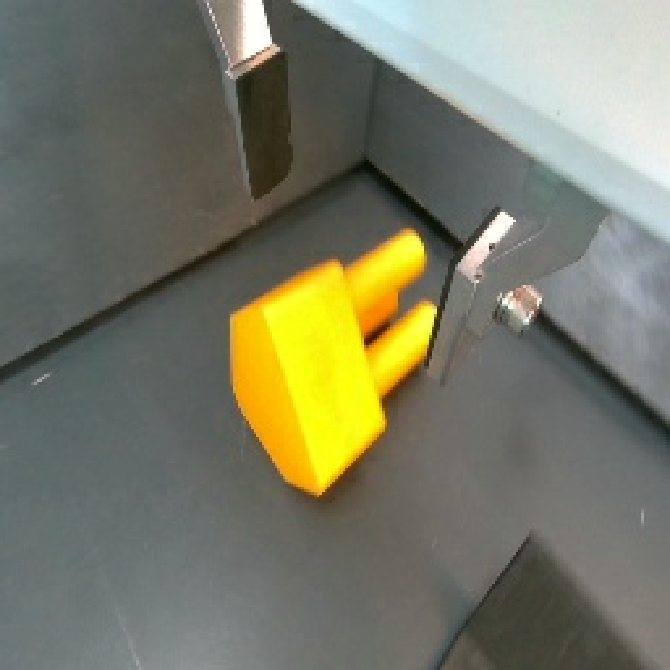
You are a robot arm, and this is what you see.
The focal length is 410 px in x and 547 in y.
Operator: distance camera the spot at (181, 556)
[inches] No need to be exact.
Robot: That's 7 inches.
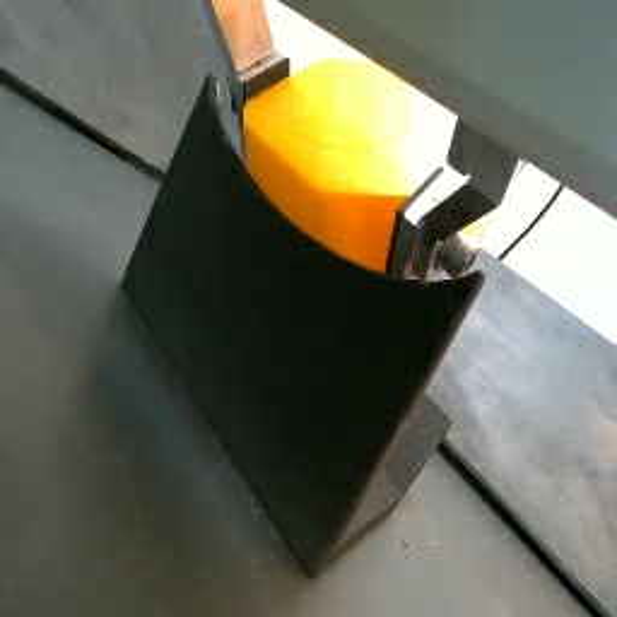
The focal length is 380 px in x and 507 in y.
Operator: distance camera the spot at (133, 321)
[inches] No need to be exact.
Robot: That's 6 inches.
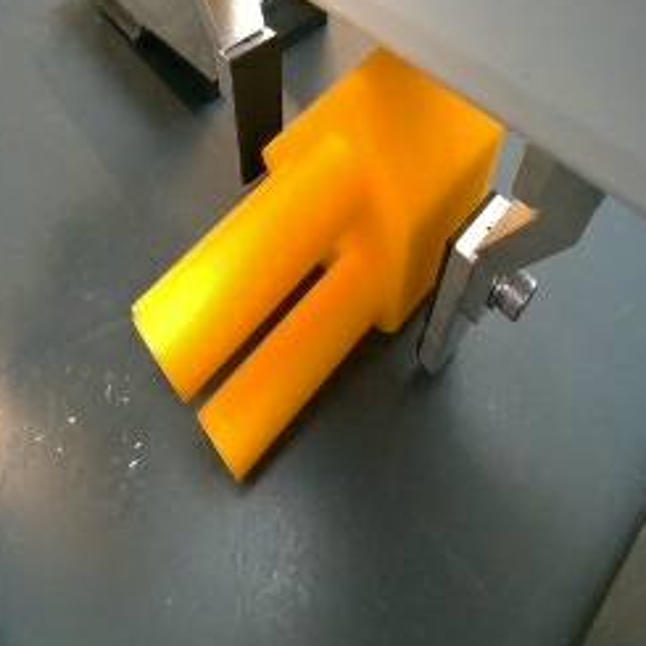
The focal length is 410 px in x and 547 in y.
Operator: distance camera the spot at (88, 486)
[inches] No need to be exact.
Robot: That's 5 inches.
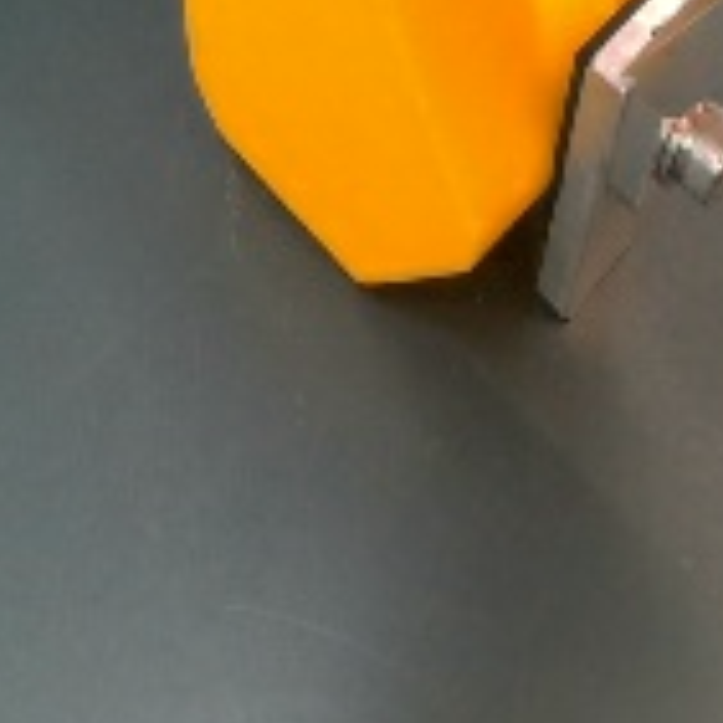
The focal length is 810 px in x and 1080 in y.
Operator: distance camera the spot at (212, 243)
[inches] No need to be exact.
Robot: That's 6 inches.
